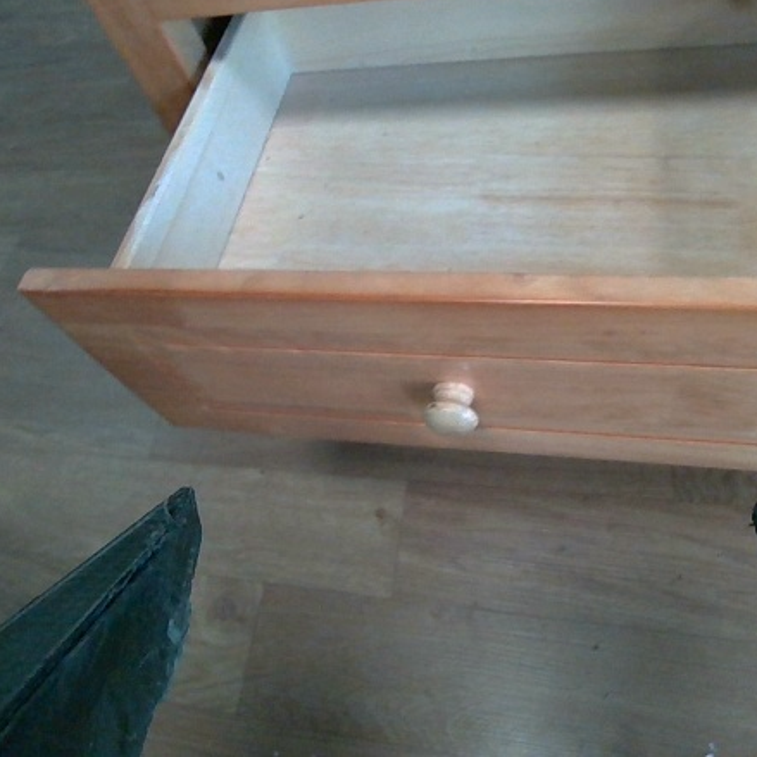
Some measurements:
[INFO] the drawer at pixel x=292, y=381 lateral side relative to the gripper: left
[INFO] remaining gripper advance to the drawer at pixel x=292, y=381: 20.8 cm
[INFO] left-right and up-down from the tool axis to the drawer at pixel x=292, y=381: left by 6.7 cm, down by 11.1 cm
